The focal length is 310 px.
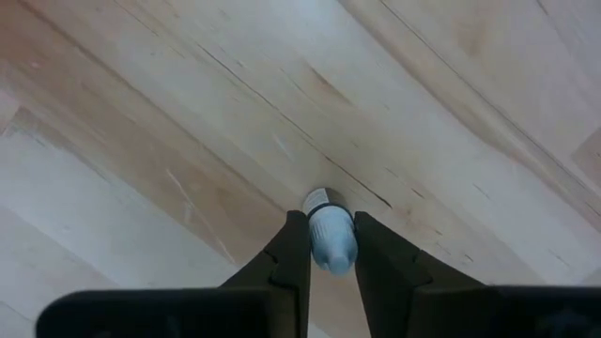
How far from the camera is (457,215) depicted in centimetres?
13.3

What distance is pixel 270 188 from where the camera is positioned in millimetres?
131

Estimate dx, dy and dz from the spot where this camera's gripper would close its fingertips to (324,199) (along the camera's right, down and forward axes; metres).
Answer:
(-0.002, -0.007, 0.009)

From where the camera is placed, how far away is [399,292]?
6.4 cm

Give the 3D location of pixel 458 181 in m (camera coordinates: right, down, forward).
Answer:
(0.067, 0.005, 0.130)

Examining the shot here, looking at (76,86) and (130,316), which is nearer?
(130,316)

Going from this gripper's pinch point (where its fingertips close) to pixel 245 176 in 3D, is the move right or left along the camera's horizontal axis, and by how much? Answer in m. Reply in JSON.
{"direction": "left", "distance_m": 0.034}

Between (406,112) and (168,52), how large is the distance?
9.8cm

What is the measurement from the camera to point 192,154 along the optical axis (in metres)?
0.129

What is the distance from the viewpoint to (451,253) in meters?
0.137

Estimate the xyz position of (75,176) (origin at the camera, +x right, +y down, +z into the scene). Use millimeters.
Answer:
(-98, 3, 131)

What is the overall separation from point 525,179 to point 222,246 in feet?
0.445

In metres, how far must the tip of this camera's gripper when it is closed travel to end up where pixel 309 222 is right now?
0.010

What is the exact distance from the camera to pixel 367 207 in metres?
0.132

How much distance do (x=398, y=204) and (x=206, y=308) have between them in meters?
0.110

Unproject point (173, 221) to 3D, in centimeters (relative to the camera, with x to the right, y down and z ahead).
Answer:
(-5.7, 2.2, 13.5)

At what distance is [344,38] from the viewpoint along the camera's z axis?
0.118 meters

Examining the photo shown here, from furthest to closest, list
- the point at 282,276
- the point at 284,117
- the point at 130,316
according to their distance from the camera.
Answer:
the point at 284,117 > the point at 282,276 > the point at 130,316

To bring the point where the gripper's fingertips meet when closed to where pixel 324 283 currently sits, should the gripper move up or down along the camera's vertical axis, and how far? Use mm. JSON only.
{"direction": "down", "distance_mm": 33}

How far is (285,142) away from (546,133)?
0.109 metres

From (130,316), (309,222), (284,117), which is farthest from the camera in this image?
(284,117)

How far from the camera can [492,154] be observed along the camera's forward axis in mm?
127

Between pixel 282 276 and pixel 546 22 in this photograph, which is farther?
pixel 546 22

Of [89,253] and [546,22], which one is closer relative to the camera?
[546,22]

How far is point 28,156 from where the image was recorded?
13.0cm

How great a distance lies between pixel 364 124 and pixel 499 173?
0.062 metres

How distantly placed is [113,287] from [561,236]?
207 millimetres
